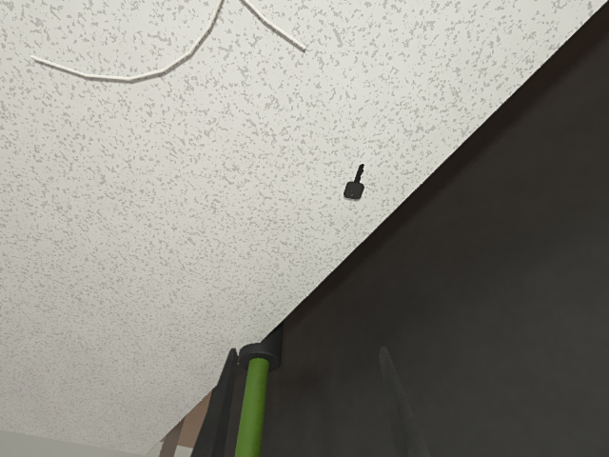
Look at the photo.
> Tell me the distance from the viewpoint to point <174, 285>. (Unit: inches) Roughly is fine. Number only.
20
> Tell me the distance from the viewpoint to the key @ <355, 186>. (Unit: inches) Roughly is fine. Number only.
15
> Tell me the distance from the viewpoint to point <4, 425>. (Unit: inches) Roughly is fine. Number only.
36
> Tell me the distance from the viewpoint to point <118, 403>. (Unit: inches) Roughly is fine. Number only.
32
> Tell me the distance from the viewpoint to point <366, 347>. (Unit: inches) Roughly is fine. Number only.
24
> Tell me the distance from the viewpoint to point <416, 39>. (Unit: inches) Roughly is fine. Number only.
11
